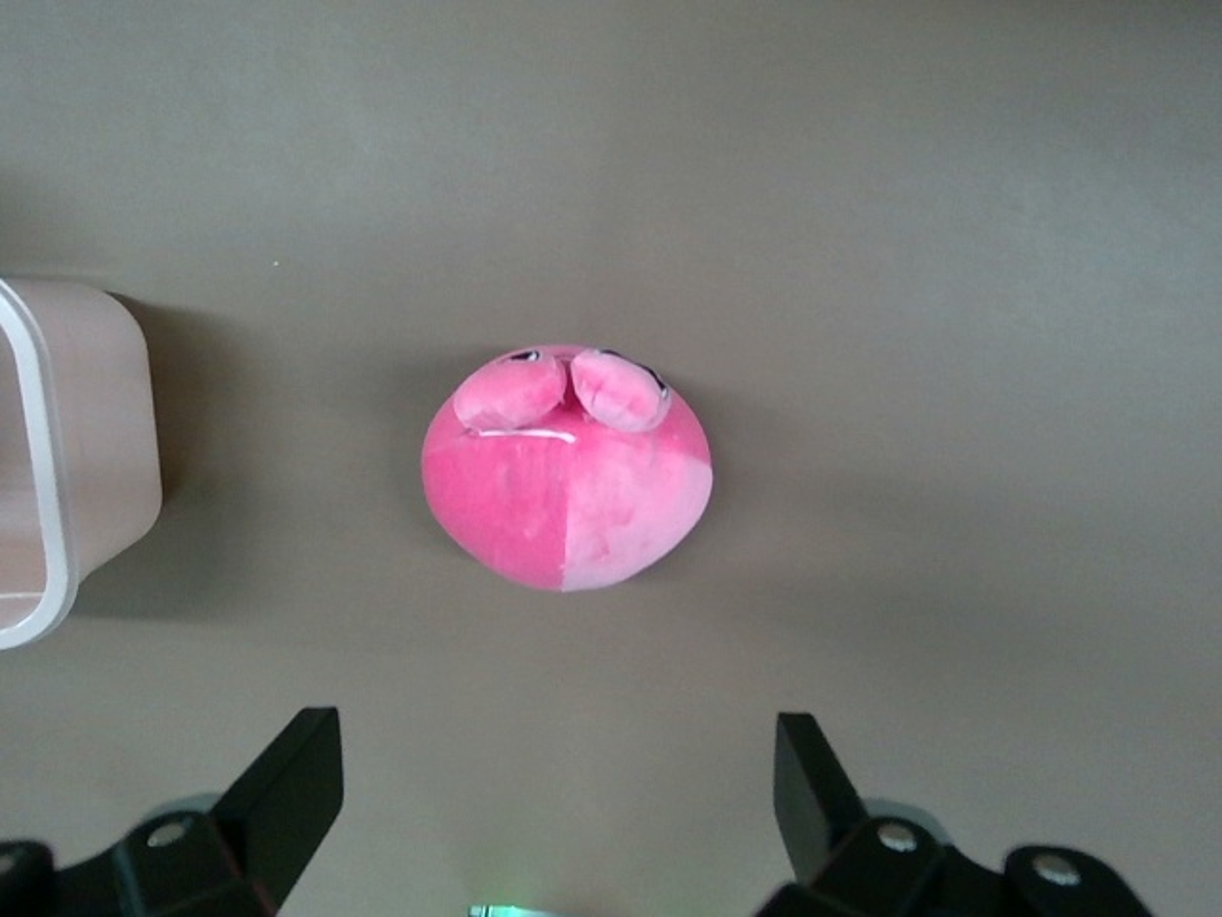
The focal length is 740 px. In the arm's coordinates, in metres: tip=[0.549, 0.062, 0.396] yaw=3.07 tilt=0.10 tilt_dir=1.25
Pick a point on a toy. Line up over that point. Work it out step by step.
Toy: at (566, 459)
Going straight down, the gripper lands at: (603, 467)
Offset right in the image ≈ -0.020 m
Offset up in the image ≈ 0.006 m
Image right, in the arm's axes = (cos(yaw), sin(yaw)) = (cos(3.07), sin(3.07)) = (-0.997, 0.072)
Image up, in the arm's axes = (-sin(yaw), cos(yaw)) = (-0.072, -0.997)
Move = offset right · image right + offset up · image up = -0.020 · (-0.997, 0.072) + 0.006 · (-0.072, -0.997) = (0.020, -0.007) m
Target = tip + move = (0.549, 0.062) + (0.020, -0.007) = (0.569, 0.055) m
Length of the move = √(0.020² + (-0.007)²) = 0.021 m
Lined up to begin with (within 0.02 m)? 0.021 ≥ 0.02, so no
